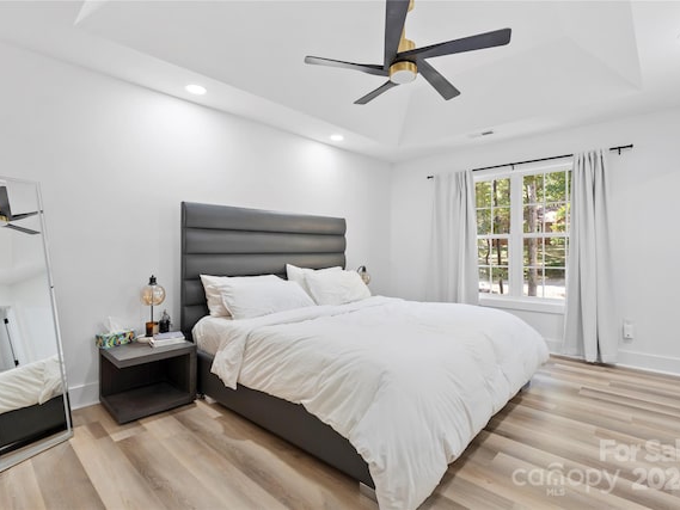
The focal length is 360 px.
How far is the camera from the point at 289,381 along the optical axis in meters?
2.06

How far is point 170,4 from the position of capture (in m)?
2.37

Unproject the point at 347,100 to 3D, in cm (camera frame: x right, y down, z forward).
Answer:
(7, -156, 369)

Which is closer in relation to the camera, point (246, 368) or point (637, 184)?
point (246, 368)

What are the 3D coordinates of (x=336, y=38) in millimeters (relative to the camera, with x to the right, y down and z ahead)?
(-29, -1783, 3004)

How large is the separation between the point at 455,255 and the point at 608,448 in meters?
2.83

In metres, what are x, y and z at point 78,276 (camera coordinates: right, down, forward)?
(-1.91, 0.16, 2.66)

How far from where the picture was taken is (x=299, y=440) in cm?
205

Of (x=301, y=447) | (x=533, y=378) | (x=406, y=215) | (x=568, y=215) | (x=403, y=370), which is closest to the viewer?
(x=403, y=370)

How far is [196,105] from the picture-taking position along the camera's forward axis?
10.8ft

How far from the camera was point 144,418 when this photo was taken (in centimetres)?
249

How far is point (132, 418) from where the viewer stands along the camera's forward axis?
7.95 feet

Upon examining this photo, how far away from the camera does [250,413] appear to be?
94.2 inches

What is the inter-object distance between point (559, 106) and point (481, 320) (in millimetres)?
2277

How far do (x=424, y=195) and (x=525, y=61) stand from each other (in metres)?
2.04

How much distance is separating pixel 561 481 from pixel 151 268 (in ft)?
10.2

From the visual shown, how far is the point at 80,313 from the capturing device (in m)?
2.67

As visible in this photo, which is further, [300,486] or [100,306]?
[100,306]

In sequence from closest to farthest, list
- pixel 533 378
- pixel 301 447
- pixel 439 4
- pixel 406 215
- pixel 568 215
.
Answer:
1. pixel 301 447
2. pixel 439 4
3. pixel 533 378
4. pixel 568 215
5. pixel 406 215

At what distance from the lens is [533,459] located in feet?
6.64

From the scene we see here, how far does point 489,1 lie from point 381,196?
2.89m

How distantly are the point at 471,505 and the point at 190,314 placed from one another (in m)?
2.46
